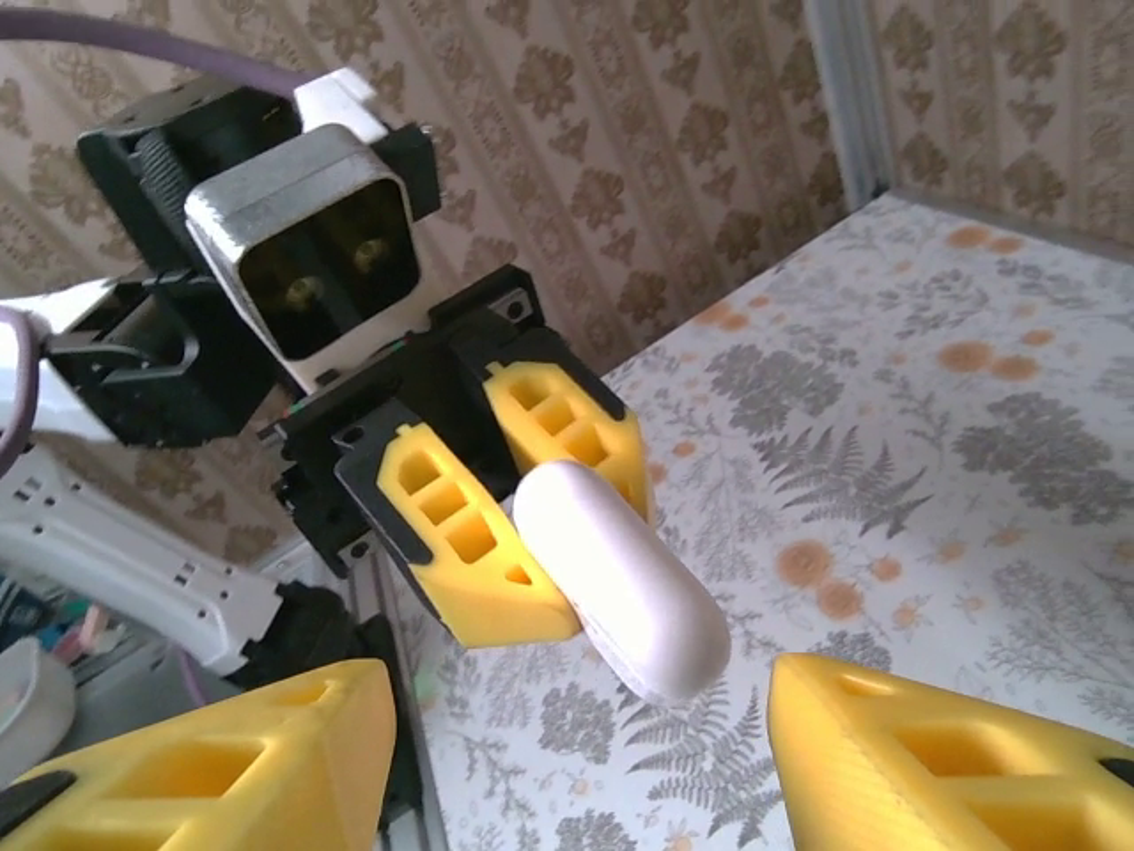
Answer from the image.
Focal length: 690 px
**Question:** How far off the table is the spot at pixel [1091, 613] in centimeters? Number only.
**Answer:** 0.0

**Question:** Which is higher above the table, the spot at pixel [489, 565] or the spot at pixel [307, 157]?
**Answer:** spot at pixel [307, 157]

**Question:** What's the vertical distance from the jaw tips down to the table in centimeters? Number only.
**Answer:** 36.3

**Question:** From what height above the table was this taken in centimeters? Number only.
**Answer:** 44.3

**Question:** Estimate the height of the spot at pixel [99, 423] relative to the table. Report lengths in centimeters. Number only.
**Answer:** 35.8

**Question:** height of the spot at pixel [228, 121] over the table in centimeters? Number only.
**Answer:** 43.0

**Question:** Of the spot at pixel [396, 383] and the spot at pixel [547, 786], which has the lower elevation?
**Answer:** spot at pixel [547, 786]

